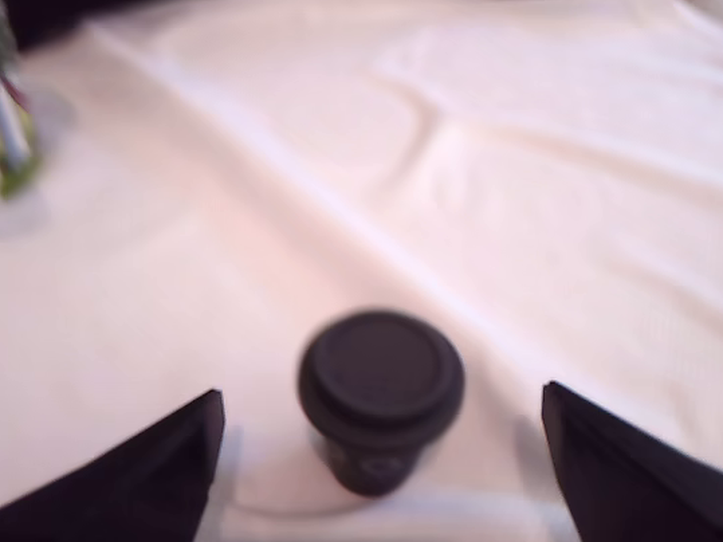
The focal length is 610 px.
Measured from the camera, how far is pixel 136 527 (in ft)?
0.312

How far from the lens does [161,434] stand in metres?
0.108

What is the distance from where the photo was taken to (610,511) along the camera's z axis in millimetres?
102

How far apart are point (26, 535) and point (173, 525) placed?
0.038 meters

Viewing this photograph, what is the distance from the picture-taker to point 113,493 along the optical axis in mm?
89

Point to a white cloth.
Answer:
[487, 209]

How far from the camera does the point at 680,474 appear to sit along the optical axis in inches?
3.55

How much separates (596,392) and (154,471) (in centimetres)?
12.9

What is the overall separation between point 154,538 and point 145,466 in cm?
1.3

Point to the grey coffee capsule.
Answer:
[381, 399]

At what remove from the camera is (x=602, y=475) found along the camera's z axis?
0.104 meters

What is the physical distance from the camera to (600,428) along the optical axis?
0.107 meters

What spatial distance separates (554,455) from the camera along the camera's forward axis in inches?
4.86

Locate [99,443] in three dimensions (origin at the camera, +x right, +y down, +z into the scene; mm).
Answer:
(-69, 46, 161)

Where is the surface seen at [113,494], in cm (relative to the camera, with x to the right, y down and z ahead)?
(-3.6, 3.2, 8.9)
